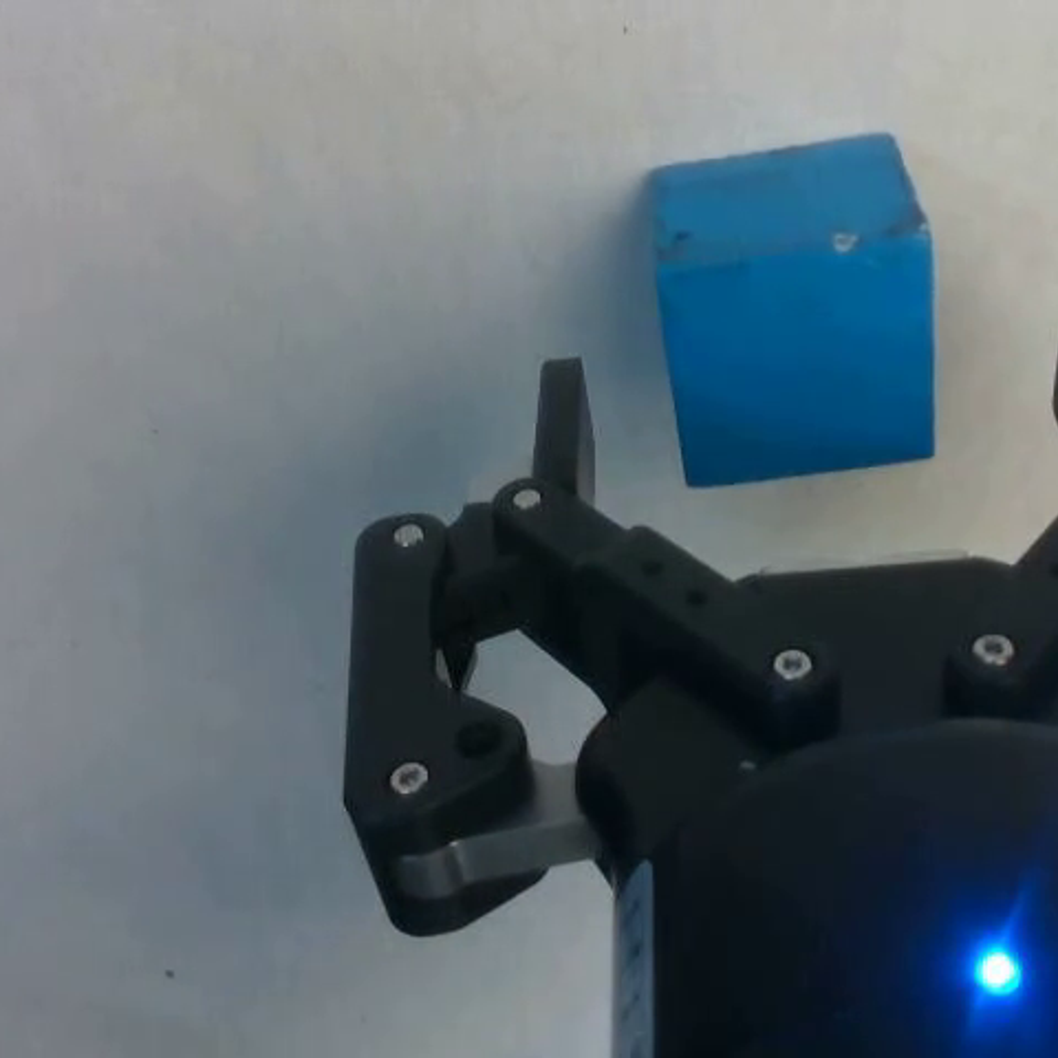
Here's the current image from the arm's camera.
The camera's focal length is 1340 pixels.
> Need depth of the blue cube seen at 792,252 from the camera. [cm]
approx. 23.7 cm
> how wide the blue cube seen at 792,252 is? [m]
approx. 0.048 m
